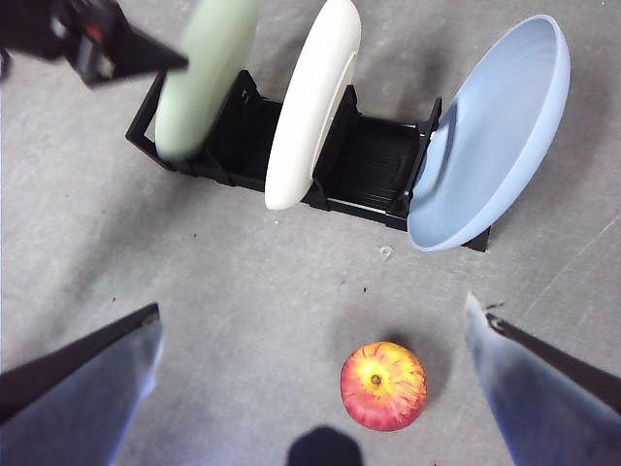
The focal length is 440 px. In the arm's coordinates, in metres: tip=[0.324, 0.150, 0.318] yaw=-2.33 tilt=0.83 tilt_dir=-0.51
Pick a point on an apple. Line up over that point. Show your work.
Apple: pixel (384, 385)
Spot straight below the gripper: (393, 387)
Gap right in the image ≈ -0.006 m
Gap up in the image ≈ 0.001 m
Image right, in the arm's axes = (cos(yaw), sin(yaw)) = (cos(-2.33), sin(-2.33)) = (-0.688, -0.725)
Image up, in the arm's axes = (-sin(yaw), cos(yaw)) = (0.725, -0.688)
Move = gap right * image right + gap up * image up = -0.006 * (-0.688, -0.725) + 0.001 * (0.725, -0.688) = (0.005, 0.004) m
New position = tip + move = (0.324, 0.150) + (0.005, 0.004) = (0.329, 0.154) m
Distance to move = sqrt(0.005^2 + 0.004^2) = 0.006 m
Already lined up (within 0.02 m)? 0.006 < 0.02, so yes
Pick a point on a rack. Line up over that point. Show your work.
Rack: pixel (359, 165)
Spot straight below the gripper: (393, 387)
Gap right in the image ≈ -0.026 m
Gap up in the image ≈ 0.236 m
Image right, in the arm's axes = (cos(yaw), sin(yaw)) = (cos(-2.33), sin(-2.33)) = (-0.688, -0.725)
Image up, in the arm's axes = (-sin(yaw), cos(yaw)) = (0.725, -0.688)
Move = gap right * image right + gap up * image up = -0.026 * (-0.688, -0.725) + 0.236 * (0.725, -0.688) = (0.189, -0.144) m
New position = tip + move = (0.324, 0.150) + (0.189, -0.144) = (0.513, 0.006) m
Distance to move = sqrt(0.189^2 + (-0.144)^2) = 0.238 m
Already lined up (within 0.02 m)? 0.238 >= 0.02, so no
